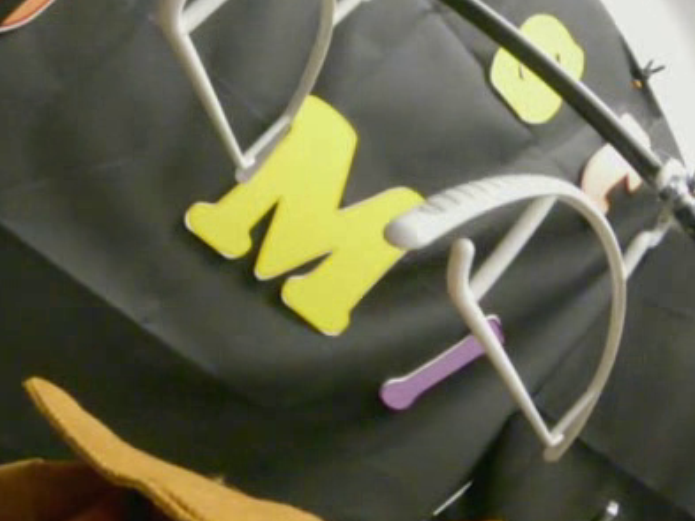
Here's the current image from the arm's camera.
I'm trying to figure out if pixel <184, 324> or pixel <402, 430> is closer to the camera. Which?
pixel <184, 324>
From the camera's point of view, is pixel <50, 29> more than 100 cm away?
no
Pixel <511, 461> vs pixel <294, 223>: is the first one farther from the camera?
yes
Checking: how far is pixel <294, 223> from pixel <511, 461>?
roughly 68.5 cm
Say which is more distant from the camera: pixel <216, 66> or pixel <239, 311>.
pixel <239, 311>
